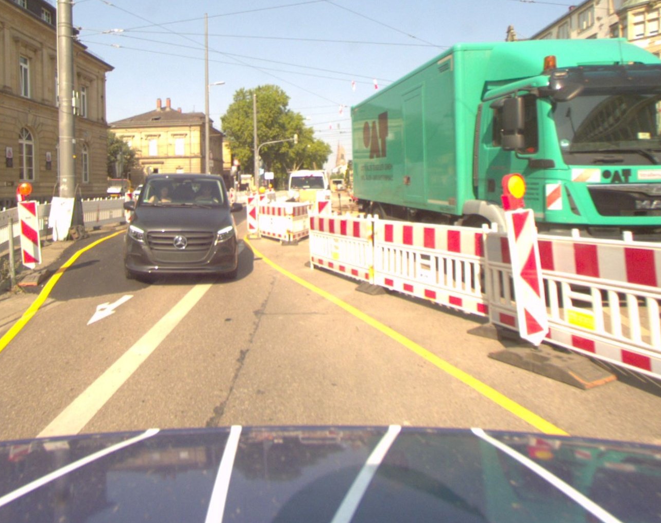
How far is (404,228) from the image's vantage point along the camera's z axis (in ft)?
32.1

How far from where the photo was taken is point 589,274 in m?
4.12

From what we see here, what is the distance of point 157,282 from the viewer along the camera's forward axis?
6.95 meters

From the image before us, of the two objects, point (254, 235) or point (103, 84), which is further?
point (103, 84)

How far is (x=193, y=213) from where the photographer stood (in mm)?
7712

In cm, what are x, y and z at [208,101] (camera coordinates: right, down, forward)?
(-835, -1087, 3018)

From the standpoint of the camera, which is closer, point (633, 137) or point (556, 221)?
point (556, 221)

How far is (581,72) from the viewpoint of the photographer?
236 inches

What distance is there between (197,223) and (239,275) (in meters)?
1.94

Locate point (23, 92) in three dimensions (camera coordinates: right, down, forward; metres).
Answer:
(-15.62, -8.47, 20.55)

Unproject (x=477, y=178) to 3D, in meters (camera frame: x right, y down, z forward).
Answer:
(1.98, -1.20, 7.01)

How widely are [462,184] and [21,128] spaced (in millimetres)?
22103

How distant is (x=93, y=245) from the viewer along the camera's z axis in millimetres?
11493

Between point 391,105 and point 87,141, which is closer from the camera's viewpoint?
point 391,105

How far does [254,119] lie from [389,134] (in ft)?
198

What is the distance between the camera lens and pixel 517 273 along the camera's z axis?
4.33 meters

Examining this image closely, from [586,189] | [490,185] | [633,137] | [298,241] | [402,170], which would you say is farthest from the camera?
[298,241]

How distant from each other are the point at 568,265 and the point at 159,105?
217ft

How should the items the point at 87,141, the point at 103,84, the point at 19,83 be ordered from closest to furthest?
the point at 19,83, the point at 87,141, the point at 103,84

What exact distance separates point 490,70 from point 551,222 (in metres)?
2.31

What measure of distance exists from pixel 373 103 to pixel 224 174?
65311 millimetres

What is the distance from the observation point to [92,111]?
28466 mm

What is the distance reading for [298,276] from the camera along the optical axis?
29.6 feet
